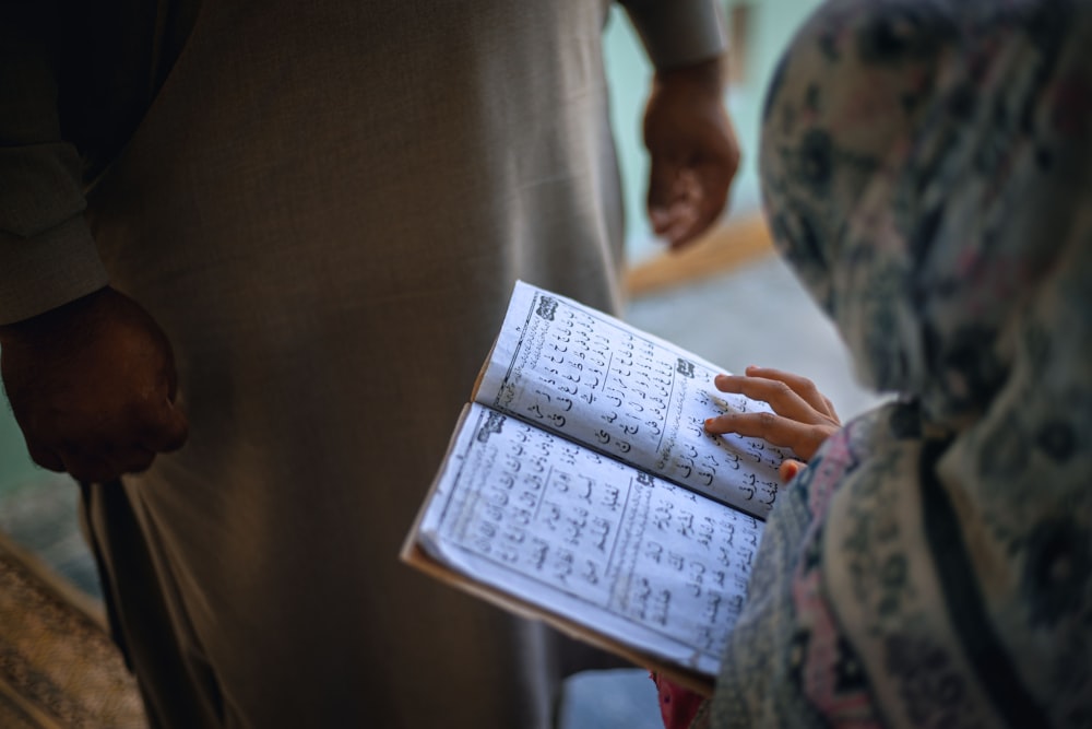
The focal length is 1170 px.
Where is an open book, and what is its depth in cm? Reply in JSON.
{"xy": [602, 489], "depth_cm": 67.6}
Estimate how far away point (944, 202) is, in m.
0.506
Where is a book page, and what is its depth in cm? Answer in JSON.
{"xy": [590, 539], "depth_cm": 64.4}
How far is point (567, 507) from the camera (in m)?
0.654
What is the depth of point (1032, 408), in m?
0.497
